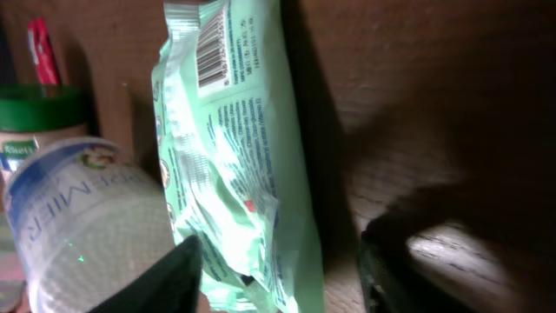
Question: In Hebrew reading order, which of the pale green wipes packet at <230, 149> or the green lid would be read first?
(a) the green lid
(b) the pale green wipes packet
Answer: (b)

Question: For a vector drawn from the green lid to the pale green wipes packet at <230, 149> in image coordinates, does its horizontal component point left or right?
(a) left
(b) right
Answer: (b)

Question: If they were exactly equal in size, which would fill less of the frame: the pale green wipes packet at <230, 149> or the green lid?
(a) the pale green wipes packet
(b) the green lid
Answer: (b)

Question: If pixel size alone were used to judge real size, would that method underestimate or overestimate the green lid relative to the pale green wipes packet at <230, 149>?
(a) underestimate
(b) overestimate
Answer: (a)

